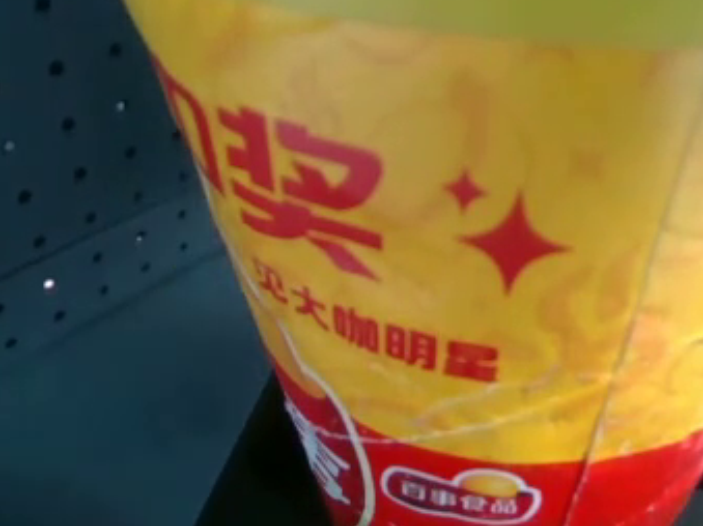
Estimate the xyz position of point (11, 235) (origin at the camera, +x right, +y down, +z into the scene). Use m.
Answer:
(-0.139, -0.011, 0.291)

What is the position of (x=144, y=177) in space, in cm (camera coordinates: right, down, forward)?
(-9.6, -4.0, 33.0)

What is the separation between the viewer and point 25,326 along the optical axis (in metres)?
0.32

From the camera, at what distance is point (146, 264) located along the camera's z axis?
0.36m

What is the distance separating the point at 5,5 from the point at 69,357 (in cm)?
16.5

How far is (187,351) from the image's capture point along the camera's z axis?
1.160 ft

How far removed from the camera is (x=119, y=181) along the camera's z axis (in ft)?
1.05

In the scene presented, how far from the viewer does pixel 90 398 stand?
325mm

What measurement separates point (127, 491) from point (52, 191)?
133 millimetres

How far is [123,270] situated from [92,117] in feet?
0.29

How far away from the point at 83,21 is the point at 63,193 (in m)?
0.07

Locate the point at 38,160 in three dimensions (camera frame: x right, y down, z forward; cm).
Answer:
(-12.3, -4.0, 28.2)

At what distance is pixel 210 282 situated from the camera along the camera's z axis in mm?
387

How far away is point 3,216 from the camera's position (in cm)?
28.3

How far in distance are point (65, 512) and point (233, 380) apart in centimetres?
9.6

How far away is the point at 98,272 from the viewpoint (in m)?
0.34

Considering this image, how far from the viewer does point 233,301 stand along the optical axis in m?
0.38
